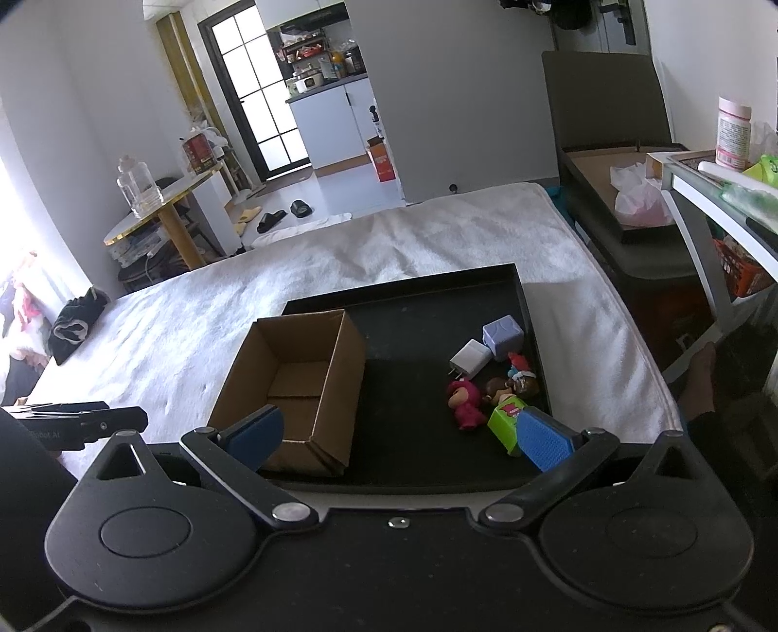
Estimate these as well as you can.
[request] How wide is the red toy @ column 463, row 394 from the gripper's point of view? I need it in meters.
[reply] 0.034
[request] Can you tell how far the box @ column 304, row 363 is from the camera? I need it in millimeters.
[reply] 507
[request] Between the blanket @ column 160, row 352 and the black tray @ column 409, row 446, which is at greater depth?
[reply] blanket
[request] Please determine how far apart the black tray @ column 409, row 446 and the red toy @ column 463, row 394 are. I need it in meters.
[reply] 0.083
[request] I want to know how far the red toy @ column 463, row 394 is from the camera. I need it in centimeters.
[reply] 38.5
